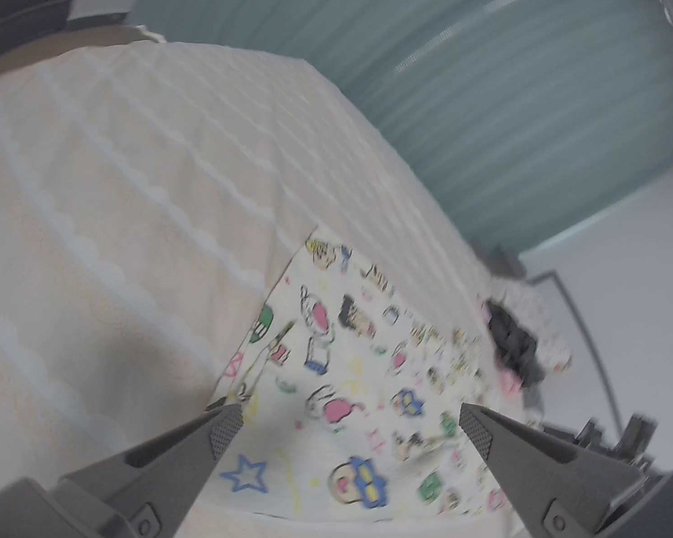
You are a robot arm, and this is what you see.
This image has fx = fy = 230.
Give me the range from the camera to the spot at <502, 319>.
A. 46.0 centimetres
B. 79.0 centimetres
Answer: B. 79.0 centimetres
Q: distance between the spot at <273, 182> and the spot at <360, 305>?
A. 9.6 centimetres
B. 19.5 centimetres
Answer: B. 19.5 centimetres
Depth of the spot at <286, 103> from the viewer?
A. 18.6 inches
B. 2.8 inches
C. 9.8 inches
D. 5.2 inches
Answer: A. 18.6 inches
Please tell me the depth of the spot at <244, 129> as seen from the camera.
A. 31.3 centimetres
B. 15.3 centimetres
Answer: A. 31.3 centimetres
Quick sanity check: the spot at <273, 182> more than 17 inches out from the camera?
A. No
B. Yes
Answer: A. No
